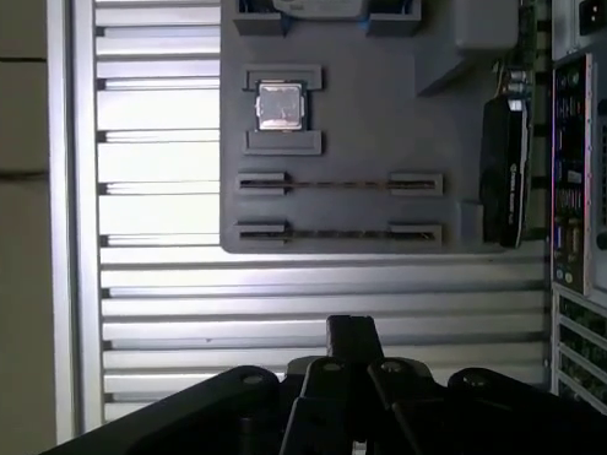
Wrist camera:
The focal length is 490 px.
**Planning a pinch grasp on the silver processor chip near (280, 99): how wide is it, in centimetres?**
3.4

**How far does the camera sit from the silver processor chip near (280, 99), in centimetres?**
34.5

